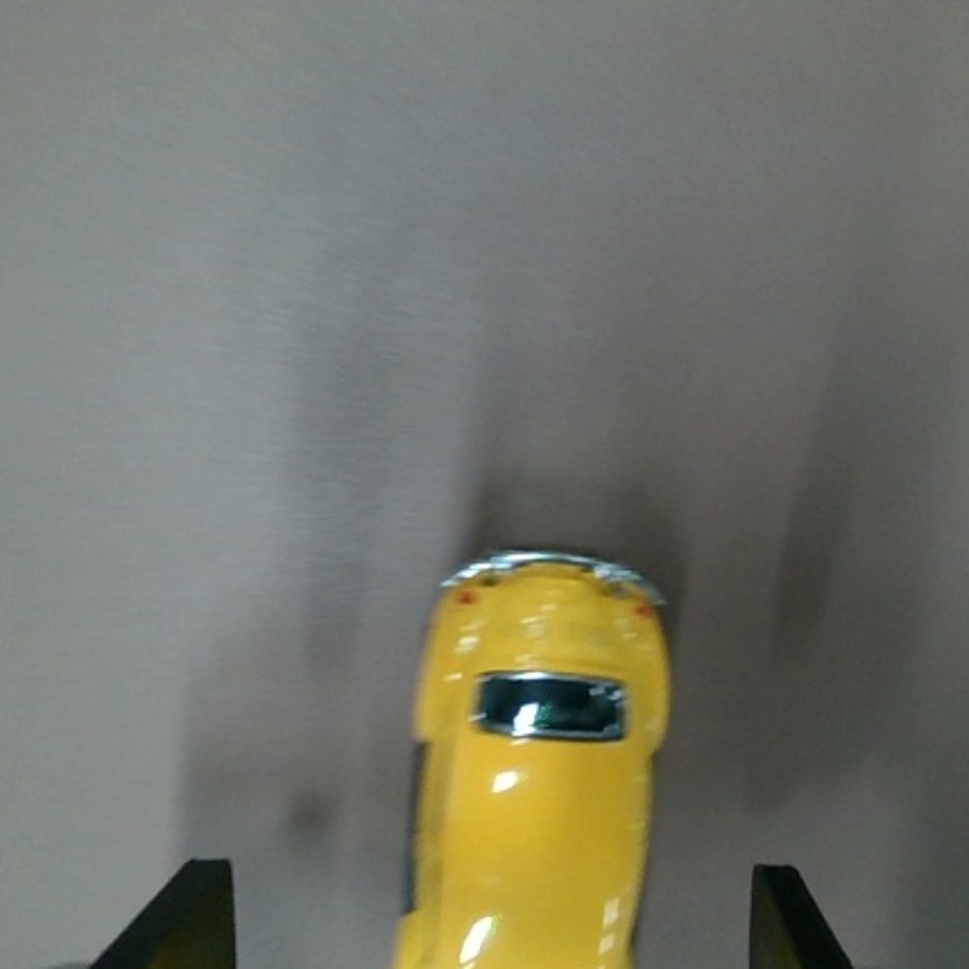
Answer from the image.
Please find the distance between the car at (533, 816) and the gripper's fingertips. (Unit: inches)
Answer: 1.2 inches
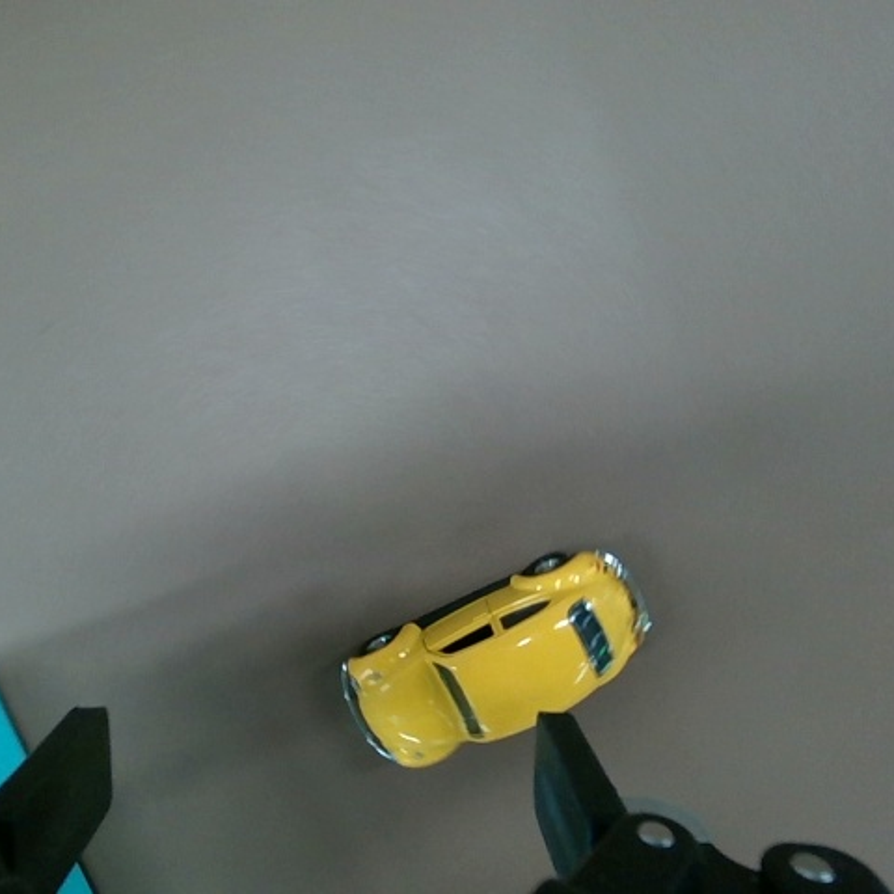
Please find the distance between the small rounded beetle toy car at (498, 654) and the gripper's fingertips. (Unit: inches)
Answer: 3.7 inches
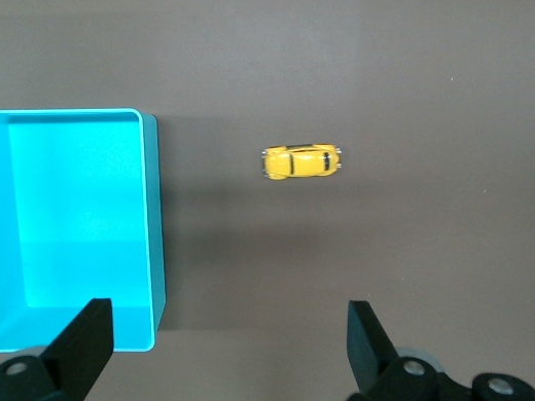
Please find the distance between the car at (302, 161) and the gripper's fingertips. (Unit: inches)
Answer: 15.9 inches
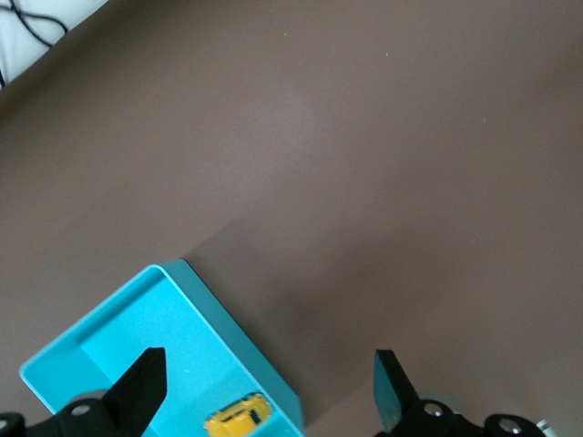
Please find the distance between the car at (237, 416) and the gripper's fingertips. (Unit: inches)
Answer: 17.5 inches
